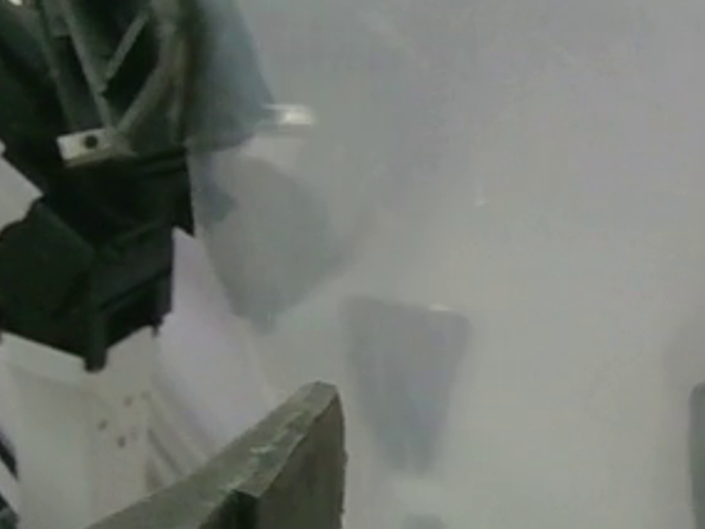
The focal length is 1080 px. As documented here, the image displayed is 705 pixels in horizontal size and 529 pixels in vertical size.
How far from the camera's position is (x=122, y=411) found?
54.5 cm

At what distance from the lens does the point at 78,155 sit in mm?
403

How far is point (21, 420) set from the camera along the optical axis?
540 mm

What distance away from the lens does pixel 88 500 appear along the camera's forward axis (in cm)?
53.5

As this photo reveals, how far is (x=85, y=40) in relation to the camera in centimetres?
39.9

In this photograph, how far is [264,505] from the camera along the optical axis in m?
0.100

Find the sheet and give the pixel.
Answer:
(574,48)

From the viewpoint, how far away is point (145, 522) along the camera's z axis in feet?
0.323

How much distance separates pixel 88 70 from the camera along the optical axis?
40.3cm
